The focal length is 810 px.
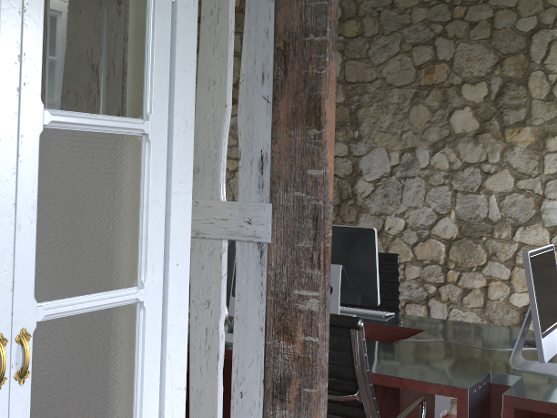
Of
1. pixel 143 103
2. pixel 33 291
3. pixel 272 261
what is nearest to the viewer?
pixel 33 291

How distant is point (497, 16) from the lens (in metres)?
4.93

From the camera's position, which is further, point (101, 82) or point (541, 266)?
point (541, 266)

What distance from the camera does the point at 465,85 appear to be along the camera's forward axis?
503 cm

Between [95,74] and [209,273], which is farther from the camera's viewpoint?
[209,273]

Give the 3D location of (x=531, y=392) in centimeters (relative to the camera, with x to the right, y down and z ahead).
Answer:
(90, 65, 291)

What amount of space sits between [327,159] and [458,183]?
114 inches

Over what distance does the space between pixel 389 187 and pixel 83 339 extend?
11.9 feet

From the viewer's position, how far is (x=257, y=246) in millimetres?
2472

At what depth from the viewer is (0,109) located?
1653mm

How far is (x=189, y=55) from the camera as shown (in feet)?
7.17

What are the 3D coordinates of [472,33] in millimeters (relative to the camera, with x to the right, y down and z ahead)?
(1219, -1101, 4999)

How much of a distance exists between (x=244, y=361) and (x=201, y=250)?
1.20ft

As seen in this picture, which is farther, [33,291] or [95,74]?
[95,74]

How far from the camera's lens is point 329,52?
2336mm

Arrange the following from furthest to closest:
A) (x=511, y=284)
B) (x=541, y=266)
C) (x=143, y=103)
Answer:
(x=511, y=284)
(x=541, y=266)
(x=143, y=103)

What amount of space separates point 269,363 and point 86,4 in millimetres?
1188

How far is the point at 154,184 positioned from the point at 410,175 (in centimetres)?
335

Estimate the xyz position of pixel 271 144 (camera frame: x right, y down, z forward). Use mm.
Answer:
(-21, -197, 2443)

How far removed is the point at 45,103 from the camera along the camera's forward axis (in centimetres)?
178

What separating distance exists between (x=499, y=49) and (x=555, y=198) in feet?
3.18

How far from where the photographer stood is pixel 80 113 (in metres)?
1.88

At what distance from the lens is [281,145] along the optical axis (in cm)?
241
